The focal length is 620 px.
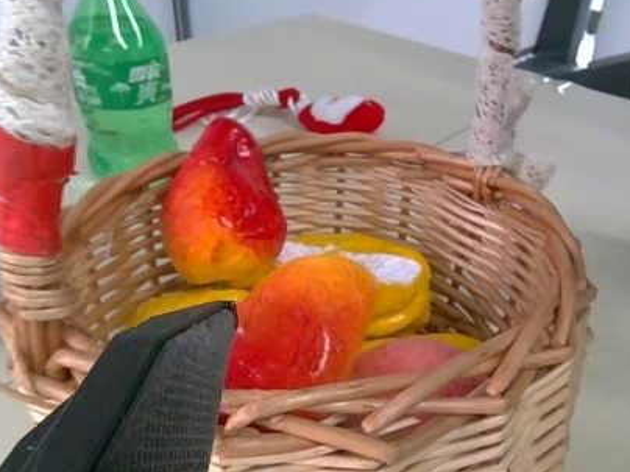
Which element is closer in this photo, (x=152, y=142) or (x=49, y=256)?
(x=49, y=256)

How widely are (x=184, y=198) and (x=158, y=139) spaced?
0.614 ft

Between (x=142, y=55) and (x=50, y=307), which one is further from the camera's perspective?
(x=142, y=55)

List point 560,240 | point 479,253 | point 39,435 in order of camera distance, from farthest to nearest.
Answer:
point 479,253
point 560,240
point 39,435

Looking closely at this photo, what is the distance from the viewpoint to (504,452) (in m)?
0.155

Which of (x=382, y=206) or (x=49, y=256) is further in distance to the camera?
(x=382, y=206)

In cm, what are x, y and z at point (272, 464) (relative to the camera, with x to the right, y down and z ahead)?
(-1.0, 5.4, 14.2)

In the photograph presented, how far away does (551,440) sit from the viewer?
175mm

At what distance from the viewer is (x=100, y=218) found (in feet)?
0.839

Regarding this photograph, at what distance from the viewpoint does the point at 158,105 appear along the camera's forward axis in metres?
0.412

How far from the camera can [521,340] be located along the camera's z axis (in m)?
0.158

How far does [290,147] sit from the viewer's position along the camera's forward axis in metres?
0.298

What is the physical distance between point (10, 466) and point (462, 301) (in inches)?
9.59

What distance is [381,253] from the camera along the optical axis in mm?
287

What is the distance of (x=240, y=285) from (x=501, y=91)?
5.21 inches

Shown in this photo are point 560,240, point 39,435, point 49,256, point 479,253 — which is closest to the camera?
point 39,435

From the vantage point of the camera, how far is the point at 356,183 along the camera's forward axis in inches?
12.02

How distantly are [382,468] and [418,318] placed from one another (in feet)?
0.424

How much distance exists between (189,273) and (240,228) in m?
0.028

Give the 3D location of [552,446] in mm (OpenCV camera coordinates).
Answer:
(72, 64, 176)

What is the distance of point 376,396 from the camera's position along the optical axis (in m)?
0.143

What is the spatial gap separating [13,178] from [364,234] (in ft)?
0.623

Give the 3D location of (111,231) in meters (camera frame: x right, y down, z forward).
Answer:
(-0.082, -0.001, 0.262)
